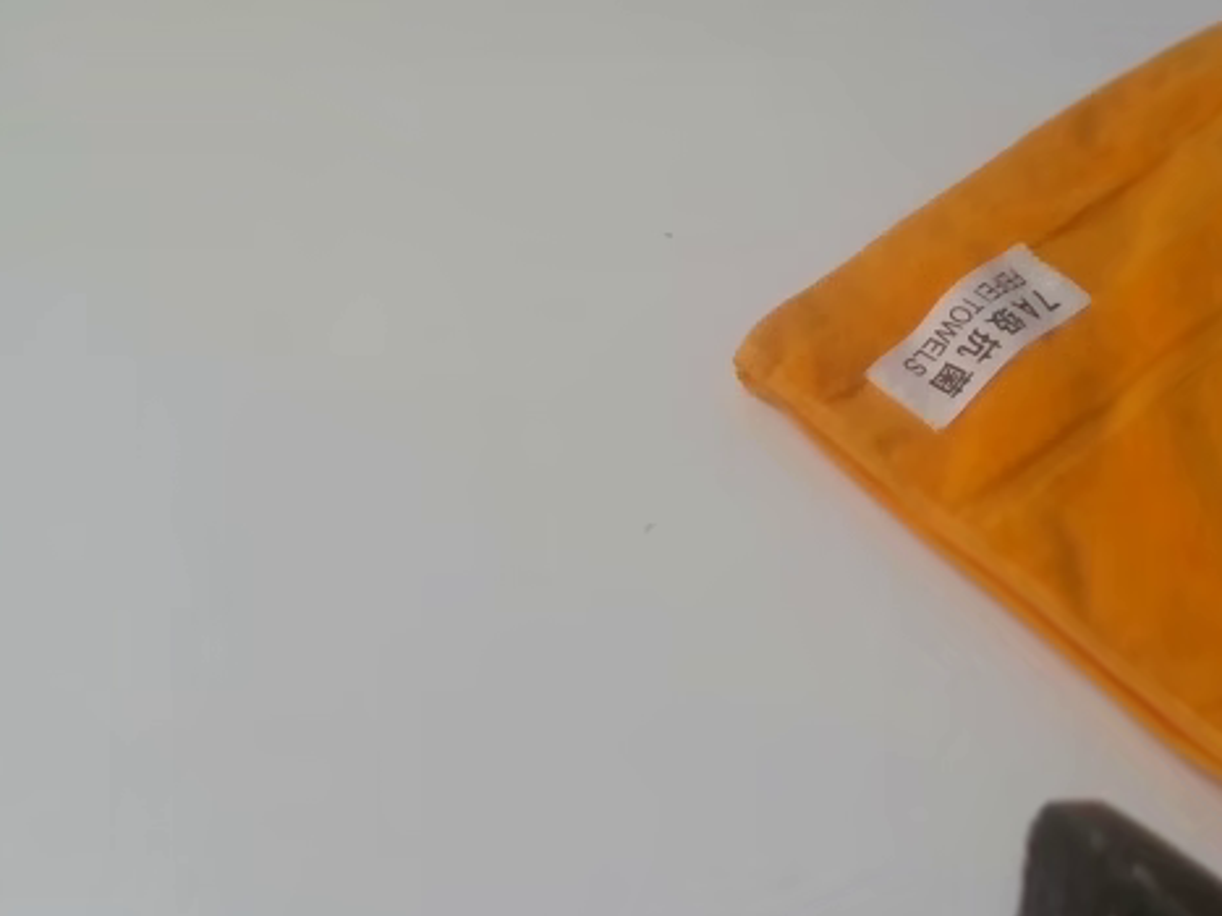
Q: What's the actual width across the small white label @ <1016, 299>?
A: approx. 2.9 centimeters
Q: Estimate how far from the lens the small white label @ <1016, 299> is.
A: approx. 49.0 centimeters
